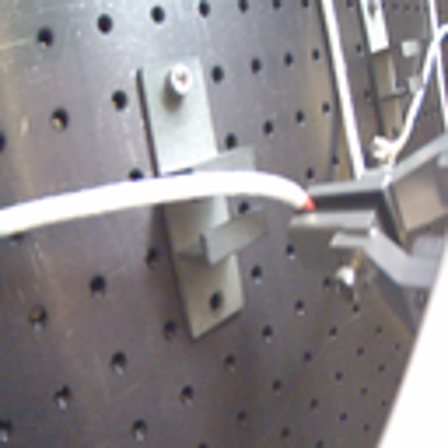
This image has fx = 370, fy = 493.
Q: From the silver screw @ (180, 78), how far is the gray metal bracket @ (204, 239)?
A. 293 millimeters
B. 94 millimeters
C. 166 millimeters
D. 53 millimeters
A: D.
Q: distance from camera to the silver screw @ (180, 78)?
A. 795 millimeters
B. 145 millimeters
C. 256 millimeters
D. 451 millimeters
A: B.
